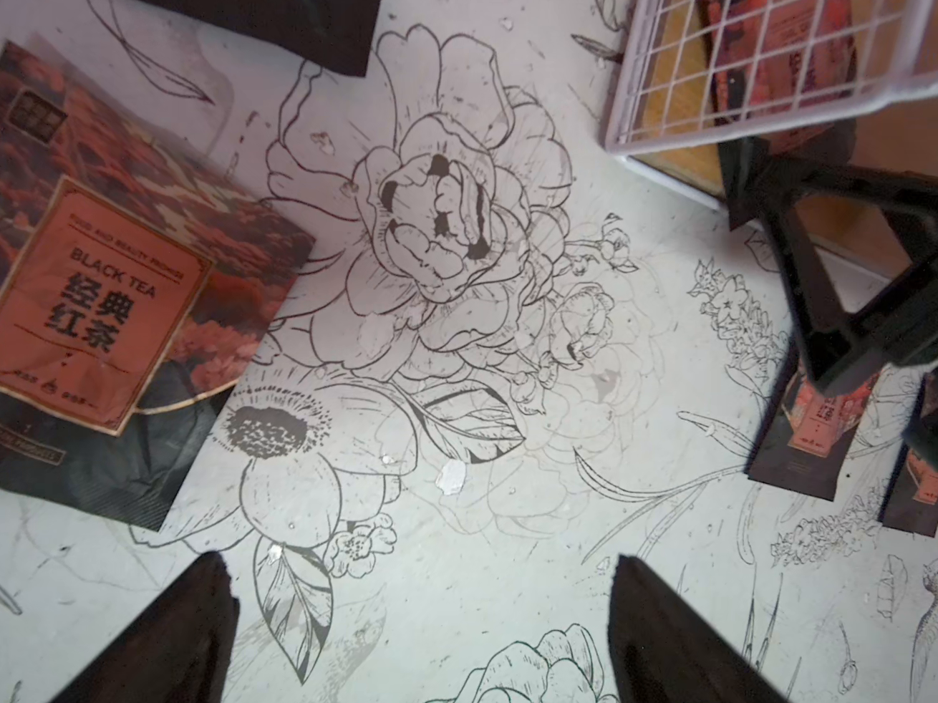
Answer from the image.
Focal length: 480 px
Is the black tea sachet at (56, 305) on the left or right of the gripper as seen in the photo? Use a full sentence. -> Compared with the jaws, the black tea sachet at (56, 305) is off to the left.
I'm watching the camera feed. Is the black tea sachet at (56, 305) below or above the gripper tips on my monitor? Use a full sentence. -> In the 2D image, the black tea sachet at (56, 305) is above the gripper tips.
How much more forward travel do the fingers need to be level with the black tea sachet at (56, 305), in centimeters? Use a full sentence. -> The fingertips would draw even with the black tea sachet at (56, 305) after a forward move of 4.1 centimeters.
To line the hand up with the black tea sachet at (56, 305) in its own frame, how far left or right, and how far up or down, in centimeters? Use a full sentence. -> The in-plane displacement from the gripper axis to the black tea sachet at (56, 305) amounts to 8.8 centimeters to the left and 3.7 centimeters up.
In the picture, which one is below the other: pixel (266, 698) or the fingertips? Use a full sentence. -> Pixel (266, 698) appears below the fingertips in the picture.
